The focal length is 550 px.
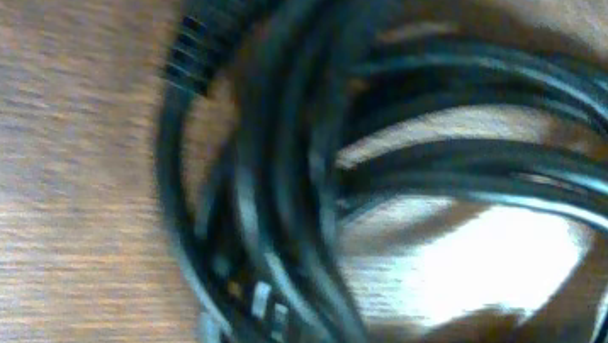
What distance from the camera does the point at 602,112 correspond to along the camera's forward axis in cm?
11.2

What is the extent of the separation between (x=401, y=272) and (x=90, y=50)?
8.4cm

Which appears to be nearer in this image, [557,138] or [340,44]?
[340,44]

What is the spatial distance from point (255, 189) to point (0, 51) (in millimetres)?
54

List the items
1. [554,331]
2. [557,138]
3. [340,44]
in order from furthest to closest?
[554,331] → [557,138] → [340,44]

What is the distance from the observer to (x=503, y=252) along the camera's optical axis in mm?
137

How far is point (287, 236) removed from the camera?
4.11 inches

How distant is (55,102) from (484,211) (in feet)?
0.318

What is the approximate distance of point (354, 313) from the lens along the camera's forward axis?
112 mm

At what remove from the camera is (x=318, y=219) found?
0.343ft

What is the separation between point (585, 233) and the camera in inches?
5.39

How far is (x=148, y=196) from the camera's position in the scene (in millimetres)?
123

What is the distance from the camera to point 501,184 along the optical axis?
107 millimetres

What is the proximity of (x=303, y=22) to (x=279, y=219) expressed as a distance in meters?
0.036

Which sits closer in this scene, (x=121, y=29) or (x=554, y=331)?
(x=121, y=29)

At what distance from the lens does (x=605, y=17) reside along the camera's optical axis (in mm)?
117

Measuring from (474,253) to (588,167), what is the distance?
38 mm

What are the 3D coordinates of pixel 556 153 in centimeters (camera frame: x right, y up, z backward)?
(5.2, 0.4, -10.9)

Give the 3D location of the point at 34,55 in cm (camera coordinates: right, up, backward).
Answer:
(-5.0, 2.2, -11.0)

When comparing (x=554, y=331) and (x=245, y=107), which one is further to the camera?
(x=554, y=331)

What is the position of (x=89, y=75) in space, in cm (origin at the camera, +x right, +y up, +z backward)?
(-4.1, 1.8, -11.3)

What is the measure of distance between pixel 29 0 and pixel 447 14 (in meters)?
0.079

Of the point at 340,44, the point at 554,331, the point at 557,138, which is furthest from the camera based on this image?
the point at 554,331
